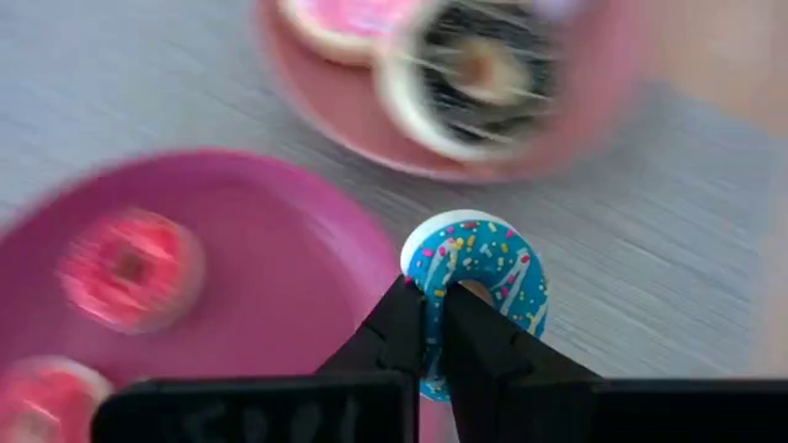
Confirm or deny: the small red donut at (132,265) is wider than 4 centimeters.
Yep.

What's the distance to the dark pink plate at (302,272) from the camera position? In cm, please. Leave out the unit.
19.4

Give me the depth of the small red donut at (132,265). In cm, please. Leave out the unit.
17.0

